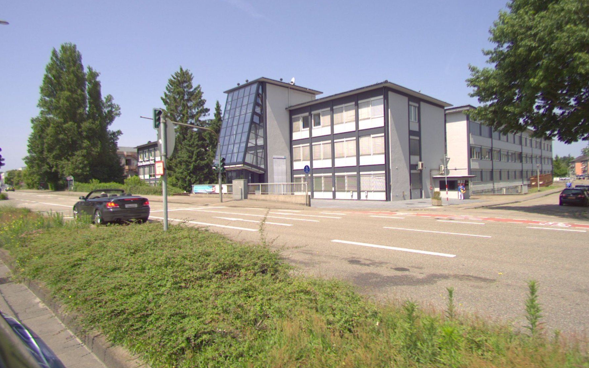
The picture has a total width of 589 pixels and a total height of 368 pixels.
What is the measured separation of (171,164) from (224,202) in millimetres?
23042

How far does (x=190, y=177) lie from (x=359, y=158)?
22.0m

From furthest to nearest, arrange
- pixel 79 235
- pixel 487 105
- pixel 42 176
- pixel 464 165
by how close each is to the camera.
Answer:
pixel 42 176
pixel 464 165
pixel 487 105
pixel 79 235

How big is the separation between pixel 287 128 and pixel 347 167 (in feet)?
32.6

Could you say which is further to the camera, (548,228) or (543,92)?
(543,92)

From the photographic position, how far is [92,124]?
2952 inches

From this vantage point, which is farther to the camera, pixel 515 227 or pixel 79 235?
pixel 515 227

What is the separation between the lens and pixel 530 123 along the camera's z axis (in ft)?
71.9

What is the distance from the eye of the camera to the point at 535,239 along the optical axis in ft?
29.1

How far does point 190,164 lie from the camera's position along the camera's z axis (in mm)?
42508

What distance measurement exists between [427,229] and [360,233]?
2547mm

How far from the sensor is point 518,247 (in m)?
7.74

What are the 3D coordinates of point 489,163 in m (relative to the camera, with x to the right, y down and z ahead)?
(31.11, -3.14, 52.56)

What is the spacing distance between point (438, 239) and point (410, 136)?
90.4 feet

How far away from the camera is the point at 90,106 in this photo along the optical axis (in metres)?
76.3

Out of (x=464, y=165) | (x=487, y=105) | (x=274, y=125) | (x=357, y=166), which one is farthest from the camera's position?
(x=464, y=165)

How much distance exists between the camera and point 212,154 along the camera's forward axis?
4834cm

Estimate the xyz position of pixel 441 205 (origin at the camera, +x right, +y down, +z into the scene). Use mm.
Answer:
(11184, 1586, 25053)

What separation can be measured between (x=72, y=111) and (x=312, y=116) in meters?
61.6

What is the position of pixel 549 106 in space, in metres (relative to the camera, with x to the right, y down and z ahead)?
(16.08, -4.77, 20.73)

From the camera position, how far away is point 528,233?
9766mm

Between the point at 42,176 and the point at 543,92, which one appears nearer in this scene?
the point at 543,92

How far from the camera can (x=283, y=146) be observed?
131 ft
